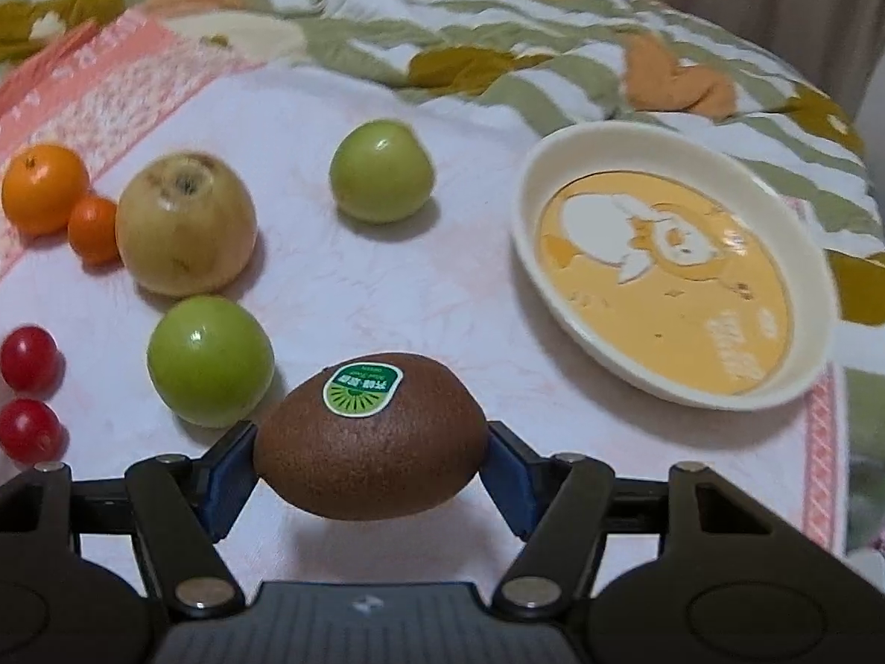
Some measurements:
> Relative to the tiny orange at (45, 179), is the camera's pointing error a leftward one?
no
> Is it true or false that the tiny orange at (45, 179) lies on the side of the brown kiwi opposite the right?
true
> For an observer way out past the brown kiwi and the tiny orange at (45, 179), facing the camera, which would be the foreground object, the tiny orange at (45, 179) or the brown kiwi?
the tiny orange
> Suppose the image is rotated 180 degrees. Which of the brown kiwi or the tiny orange at (45, 179) would end up nearer the top edge?
the brown kiwi
